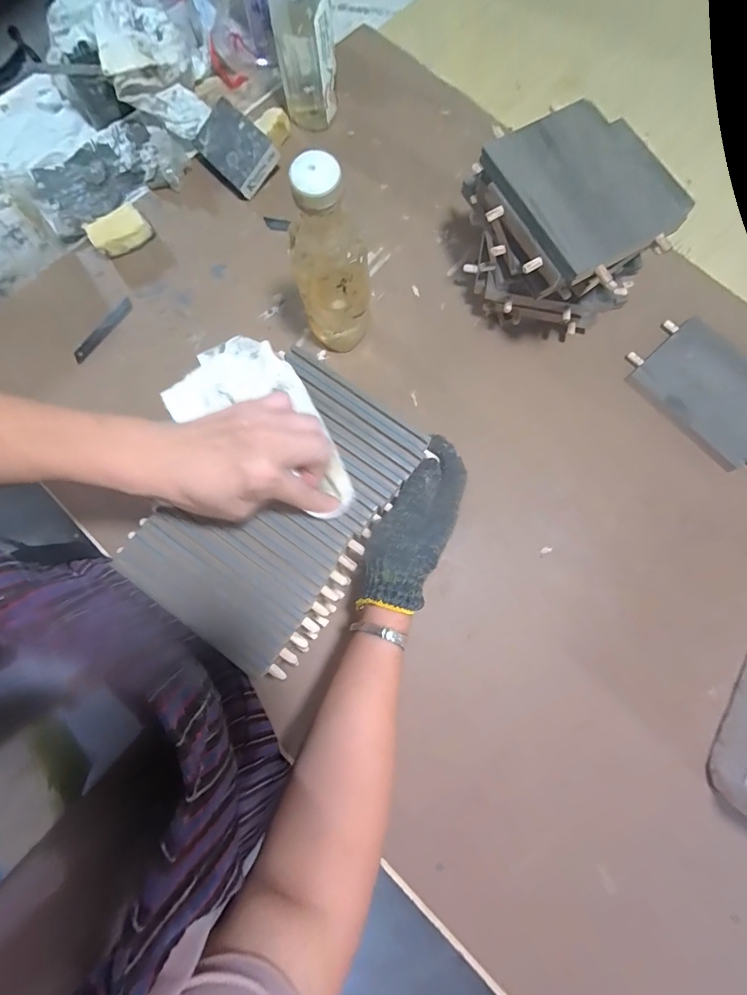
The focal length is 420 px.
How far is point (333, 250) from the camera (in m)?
0.380
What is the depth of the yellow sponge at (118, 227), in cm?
51.9
